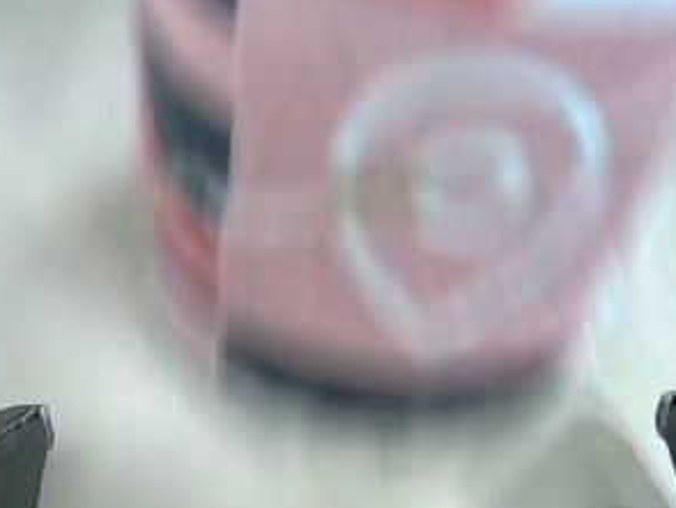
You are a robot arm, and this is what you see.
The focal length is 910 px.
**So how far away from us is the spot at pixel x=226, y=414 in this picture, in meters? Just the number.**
0.108

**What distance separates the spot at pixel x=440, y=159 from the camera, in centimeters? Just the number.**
8.0

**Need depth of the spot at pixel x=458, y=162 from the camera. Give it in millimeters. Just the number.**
80

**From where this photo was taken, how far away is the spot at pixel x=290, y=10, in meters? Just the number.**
0.072

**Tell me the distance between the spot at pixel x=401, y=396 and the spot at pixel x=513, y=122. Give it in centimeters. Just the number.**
4.3

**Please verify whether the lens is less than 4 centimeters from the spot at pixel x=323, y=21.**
no

